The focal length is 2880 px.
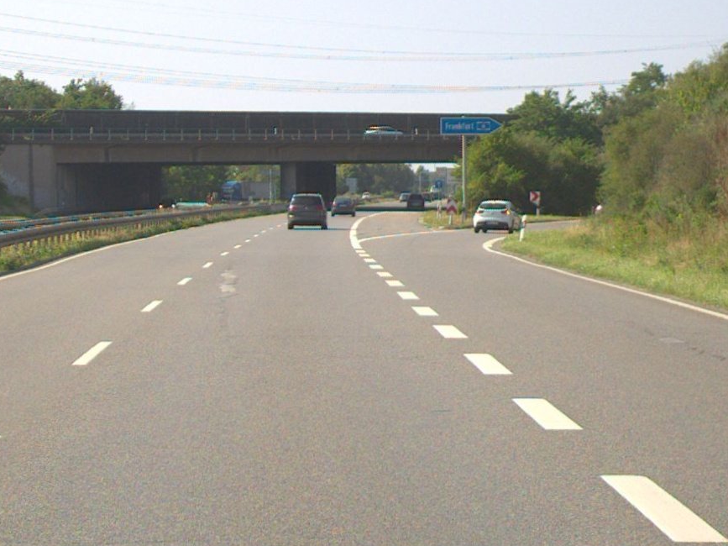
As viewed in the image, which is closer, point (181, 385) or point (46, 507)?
point (46, 507)

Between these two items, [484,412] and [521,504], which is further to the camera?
[484,412]

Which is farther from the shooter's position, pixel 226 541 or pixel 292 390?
pixel 292 390

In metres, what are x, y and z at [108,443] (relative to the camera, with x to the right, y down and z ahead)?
(-1.55, 1.03, 17.47)

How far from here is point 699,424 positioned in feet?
63.1

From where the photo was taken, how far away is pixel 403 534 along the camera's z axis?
507 inches

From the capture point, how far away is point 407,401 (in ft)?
70.0

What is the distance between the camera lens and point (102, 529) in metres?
12.9

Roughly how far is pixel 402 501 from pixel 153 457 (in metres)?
2.74

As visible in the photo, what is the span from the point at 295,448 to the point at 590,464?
1961 mm

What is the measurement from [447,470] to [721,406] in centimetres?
549

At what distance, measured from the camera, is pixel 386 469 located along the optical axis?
15.9m

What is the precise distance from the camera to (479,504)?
14219 mm

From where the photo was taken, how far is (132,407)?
809 inches

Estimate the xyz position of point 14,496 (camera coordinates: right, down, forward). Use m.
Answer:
(-1.74, 1.11, 14.29)

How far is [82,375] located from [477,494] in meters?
9.51

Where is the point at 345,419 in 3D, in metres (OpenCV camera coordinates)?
(-0.12, 0.99, 19.59)

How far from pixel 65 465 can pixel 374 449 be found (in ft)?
6.96

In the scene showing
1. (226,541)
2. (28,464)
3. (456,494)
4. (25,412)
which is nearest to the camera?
(226,541)

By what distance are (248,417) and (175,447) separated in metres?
2.41

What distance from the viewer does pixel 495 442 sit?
17952 mm

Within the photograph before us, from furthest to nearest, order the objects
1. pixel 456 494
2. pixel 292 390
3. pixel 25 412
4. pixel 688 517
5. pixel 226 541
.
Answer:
pixel 292 390 > pixel 25 412 > pixel 456 494 > pixel 688 517 > pixel 226 541

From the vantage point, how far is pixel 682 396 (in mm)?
22075
